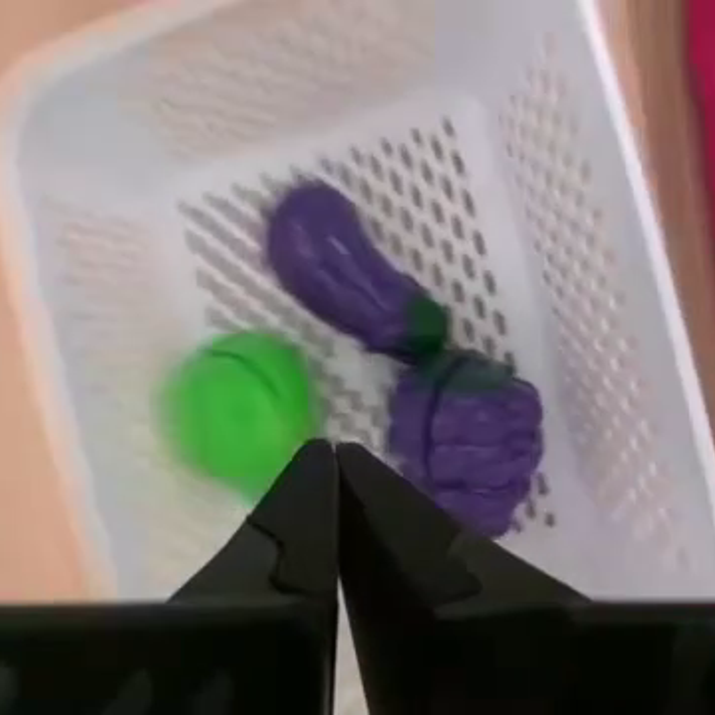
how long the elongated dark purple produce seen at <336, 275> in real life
around 6.3 cm

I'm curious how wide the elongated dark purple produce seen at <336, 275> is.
around 2.6 cm

